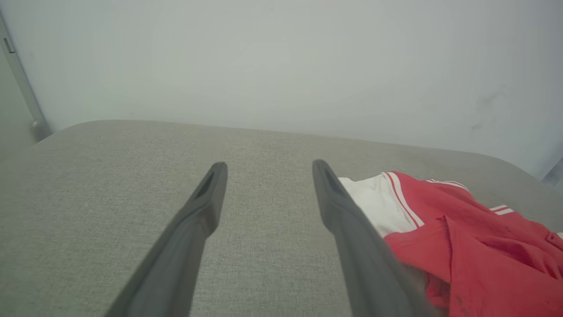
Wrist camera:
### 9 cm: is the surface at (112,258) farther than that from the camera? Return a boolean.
true

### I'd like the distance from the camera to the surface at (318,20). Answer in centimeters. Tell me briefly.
Around 53.4 cm.

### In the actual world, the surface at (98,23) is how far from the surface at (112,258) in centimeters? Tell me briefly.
58.8 cm or so.

